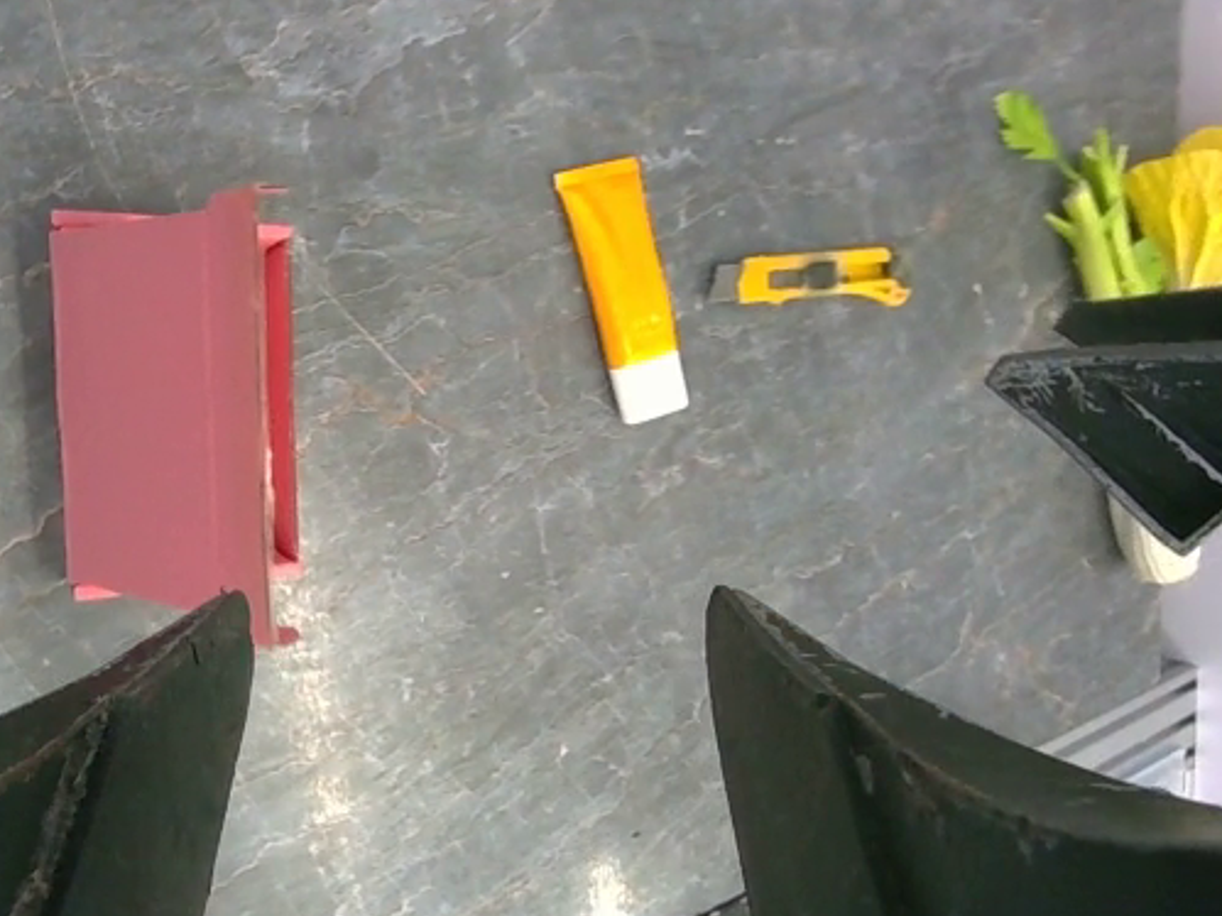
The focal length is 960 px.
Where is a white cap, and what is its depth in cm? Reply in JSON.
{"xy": [652, 390], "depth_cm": 44.3}
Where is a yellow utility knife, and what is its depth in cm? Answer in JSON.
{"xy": [811, 277], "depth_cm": 49.8}
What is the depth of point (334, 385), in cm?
38.8
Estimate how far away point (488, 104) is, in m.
0.408
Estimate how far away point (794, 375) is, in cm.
51.5
